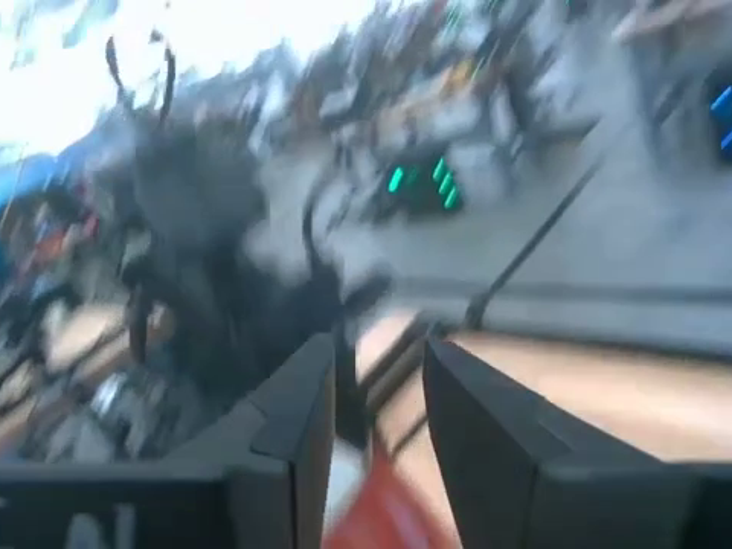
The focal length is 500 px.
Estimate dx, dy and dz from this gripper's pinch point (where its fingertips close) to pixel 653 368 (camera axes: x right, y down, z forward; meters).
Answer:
(0.356, 0.100, 0.533)

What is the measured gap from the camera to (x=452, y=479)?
0.09 m

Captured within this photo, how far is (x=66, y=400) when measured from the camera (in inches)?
68.20

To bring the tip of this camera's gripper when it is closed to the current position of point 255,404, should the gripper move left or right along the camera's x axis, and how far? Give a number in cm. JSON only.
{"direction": "left", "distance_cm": 2.1}

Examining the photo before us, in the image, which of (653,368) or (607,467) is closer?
(607,467)

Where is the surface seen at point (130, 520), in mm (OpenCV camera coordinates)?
(-17, 18, 35)

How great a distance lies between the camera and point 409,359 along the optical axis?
90.8 centimetres

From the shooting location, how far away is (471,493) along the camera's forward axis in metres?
0.08

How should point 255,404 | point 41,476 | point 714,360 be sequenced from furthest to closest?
point 714,360 → point 255,404 → point 41,476

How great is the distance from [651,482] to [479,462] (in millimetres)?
36

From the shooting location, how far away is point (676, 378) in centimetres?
61.4

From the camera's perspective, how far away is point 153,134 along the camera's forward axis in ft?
0.90

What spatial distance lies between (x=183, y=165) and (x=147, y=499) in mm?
277

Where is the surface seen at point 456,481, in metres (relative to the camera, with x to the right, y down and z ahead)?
(0.015, 0.035, 0.086)

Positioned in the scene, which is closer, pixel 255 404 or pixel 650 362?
pixel 255 404

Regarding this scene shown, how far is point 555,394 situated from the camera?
2.190 feet

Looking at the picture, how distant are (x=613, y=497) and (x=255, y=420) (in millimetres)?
42

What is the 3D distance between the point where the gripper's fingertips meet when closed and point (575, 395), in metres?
0.62

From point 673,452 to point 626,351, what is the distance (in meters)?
0.18

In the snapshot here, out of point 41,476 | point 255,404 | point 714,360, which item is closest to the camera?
point 41,476

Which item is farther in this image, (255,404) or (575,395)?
(575,395)

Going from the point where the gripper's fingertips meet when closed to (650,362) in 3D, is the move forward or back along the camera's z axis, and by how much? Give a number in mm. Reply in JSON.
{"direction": "forward", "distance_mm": 543}

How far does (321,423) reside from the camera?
67 millimetres

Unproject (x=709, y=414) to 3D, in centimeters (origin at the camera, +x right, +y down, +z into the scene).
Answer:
(37.4, 15.2, 55.6)

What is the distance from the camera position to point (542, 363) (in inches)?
28.81

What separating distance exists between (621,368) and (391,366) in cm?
38.2

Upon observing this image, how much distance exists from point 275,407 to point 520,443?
0.108 ft
